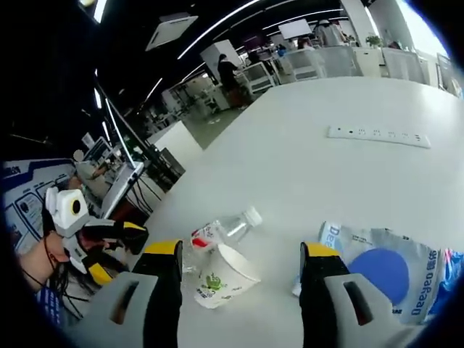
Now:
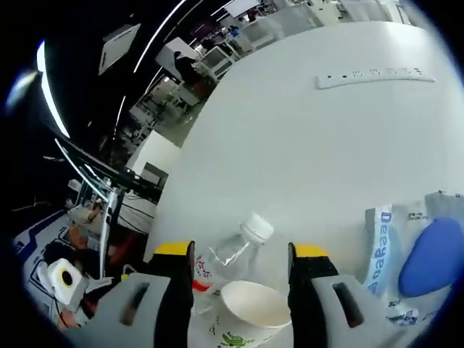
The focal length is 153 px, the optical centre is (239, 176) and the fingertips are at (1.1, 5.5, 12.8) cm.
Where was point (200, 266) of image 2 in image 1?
[207, 229]
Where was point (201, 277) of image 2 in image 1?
[204, 236]
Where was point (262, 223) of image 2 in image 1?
[257, 214]
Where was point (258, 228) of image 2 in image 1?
[253, 216]
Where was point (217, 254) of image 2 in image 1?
[221, 225]
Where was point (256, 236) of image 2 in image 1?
[251, 221]
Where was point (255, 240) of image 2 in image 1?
[250, 223]
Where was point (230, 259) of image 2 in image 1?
[230, 231]
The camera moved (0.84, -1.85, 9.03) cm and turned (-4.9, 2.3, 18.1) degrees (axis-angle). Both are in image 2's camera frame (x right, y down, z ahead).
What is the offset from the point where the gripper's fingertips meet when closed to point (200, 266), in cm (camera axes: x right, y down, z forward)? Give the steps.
In image 1: (207, 229)
Lens distortion: too large to triangulate
Depth ≈ 14.0 cm
Right of the camera ≈ -4.2 cm
Down from the camera ≈ 9.6 cm
From the fingertips = (right, down, depth) − fingertips = (-4.2, 9.6, 14.0) − (1.1, 5.5, 12.8) = (-5.3, 4.1, 1.2) cm
Between the fingers? no
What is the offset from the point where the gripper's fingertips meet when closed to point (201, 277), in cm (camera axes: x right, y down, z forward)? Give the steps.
In image 1: (204, 236)
Lens distortion: too large to triangulate
Depth ≈ 13.3 cm
Right of the camera ≈ -4.0 cm
Down from the camera ≈ 10.7 cm
From the fingertips = (right, down, depth) − fingertips = (-4.0, 10.7, 13.3) − (1.1, 5.5, 12.8) = (-5.1, 5.2, 0.5) cm
Between the fingers? no
